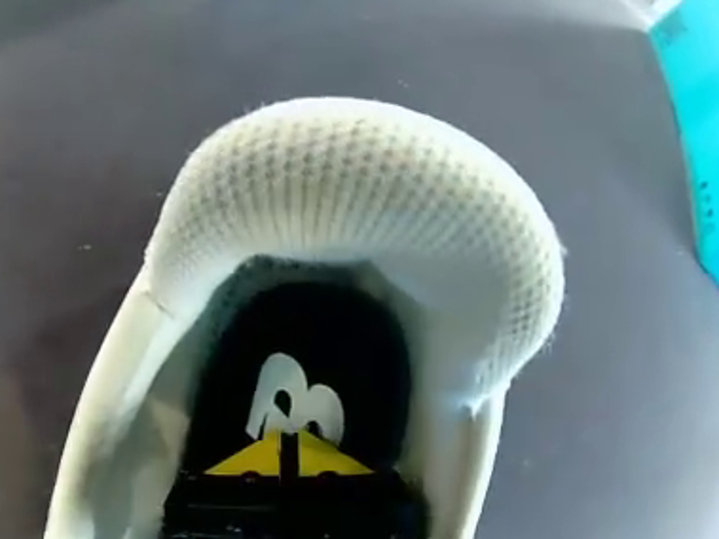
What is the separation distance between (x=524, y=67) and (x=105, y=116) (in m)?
0.233

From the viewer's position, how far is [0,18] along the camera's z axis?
12.4cm

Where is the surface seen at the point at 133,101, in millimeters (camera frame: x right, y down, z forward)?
(-93, -74, 140)

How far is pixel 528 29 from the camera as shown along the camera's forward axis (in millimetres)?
227

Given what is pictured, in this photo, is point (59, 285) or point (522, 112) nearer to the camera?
point (59, 285)

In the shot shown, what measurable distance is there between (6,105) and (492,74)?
254 millimetres

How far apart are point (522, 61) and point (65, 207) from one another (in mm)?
260

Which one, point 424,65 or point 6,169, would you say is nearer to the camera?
point 6,169

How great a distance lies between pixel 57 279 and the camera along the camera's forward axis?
0.118 metres

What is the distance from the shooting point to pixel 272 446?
0.089 m

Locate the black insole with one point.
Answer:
(302, 340)

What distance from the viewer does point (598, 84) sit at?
0.239m

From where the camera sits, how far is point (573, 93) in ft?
0.733

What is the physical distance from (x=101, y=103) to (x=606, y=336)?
0.274 metres

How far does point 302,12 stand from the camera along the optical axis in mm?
174

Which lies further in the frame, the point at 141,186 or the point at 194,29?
the point at 194,29

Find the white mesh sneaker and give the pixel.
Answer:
[346, 196]

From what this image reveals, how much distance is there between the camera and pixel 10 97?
0.122 meters

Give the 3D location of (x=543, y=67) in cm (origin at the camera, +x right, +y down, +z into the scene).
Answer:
(12.6, -13.1, 22.0)
